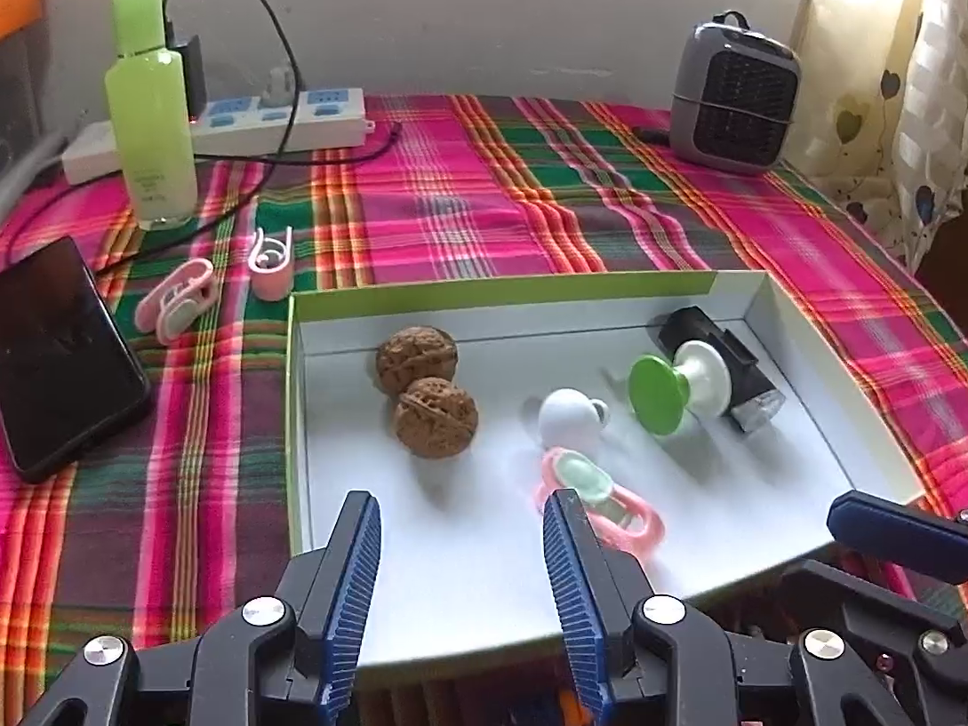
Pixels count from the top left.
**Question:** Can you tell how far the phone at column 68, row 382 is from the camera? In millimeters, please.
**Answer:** About 201mm

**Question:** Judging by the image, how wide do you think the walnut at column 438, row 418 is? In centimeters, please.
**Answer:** About 3.0cm

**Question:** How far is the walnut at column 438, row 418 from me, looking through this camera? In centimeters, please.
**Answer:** About 19.0cm

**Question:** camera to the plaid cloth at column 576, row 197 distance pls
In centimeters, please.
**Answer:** About 35.9cm

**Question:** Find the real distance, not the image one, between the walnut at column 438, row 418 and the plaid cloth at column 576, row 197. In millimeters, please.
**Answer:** About 233mm

